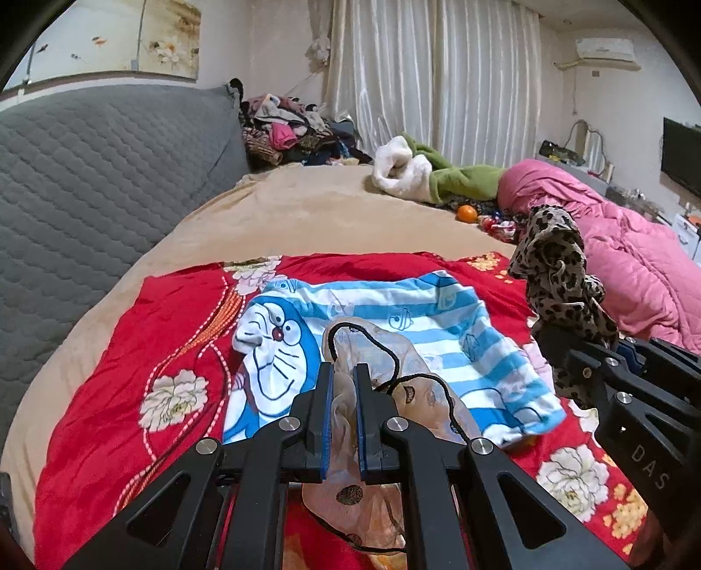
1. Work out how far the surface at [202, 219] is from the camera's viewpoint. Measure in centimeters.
Close to 76.5 cm.
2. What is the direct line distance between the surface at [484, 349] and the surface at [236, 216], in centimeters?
~76.0 cm
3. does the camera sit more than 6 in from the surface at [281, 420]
Nope
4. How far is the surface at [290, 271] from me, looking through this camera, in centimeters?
I'd estimate 48.3 cm.
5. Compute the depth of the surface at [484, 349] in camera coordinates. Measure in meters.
It's about 0.306 m away.
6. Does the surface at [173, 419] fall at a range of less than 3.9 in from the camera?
Nope
